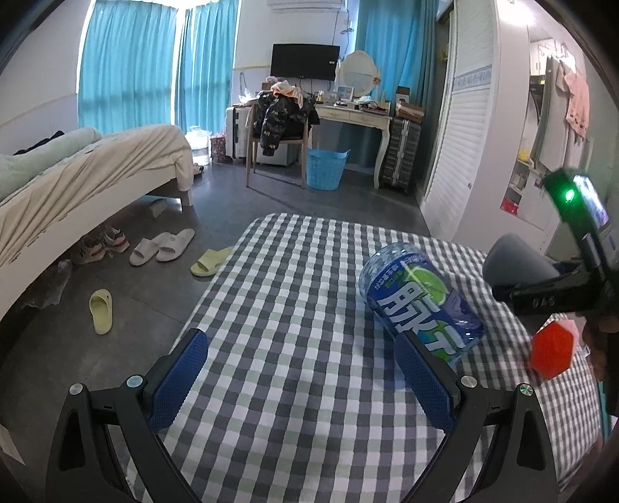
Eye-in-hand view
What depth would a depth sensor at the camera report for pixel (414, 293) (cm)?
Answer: 16.0
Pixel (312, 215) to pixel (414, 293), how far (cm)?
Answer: 141.8
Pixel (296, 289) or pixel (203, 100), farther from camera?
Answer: pixel (203, 100)
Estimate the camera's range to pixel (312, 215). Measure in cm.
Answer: 153.5
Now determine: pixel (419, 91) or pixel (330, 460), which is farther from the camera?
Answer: pixel (419, 91)
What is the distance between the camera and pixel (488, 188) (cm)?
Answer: 83.5
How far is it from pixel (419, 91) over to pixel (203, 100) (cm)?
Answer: 267.6
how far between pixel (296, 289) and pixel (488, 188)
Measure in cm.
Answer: 114.9
